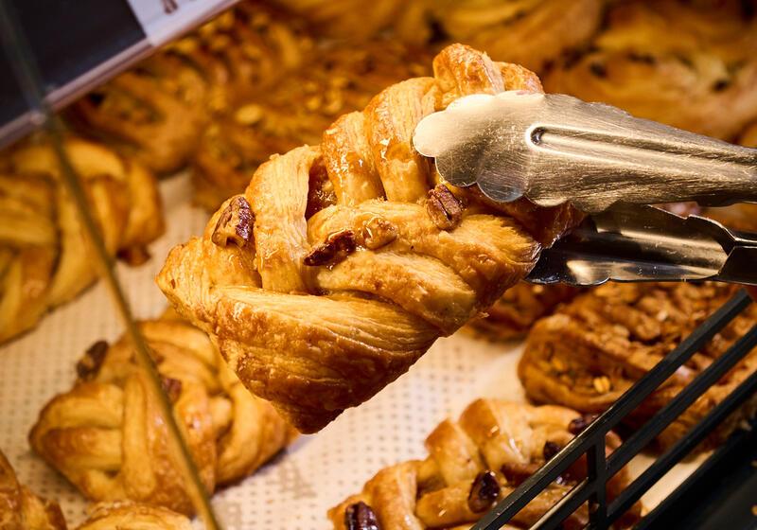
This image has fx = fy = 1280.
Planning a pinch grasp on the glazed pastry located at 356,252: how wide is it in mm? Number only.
69
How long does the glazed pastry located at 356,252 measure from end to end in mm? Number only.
116
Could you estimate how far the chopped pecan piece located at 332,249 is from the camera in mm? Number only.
359
